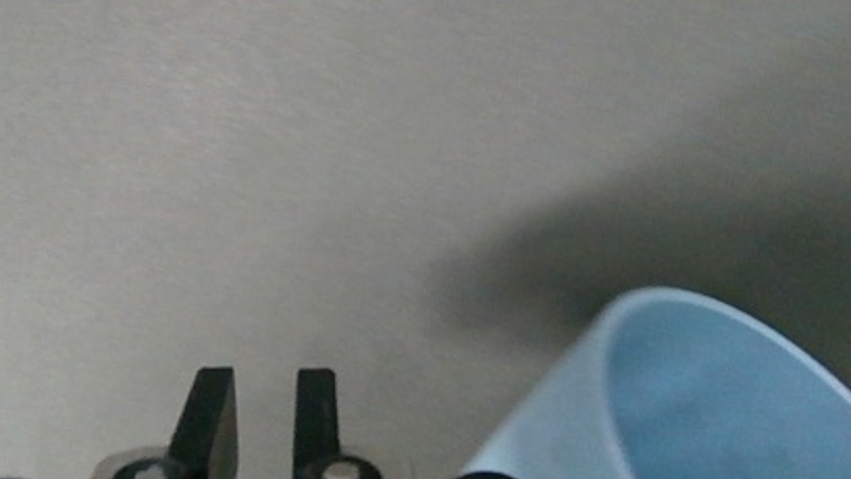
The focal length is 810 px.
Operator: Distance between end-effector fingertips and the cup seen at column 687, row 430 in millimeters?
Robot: 90
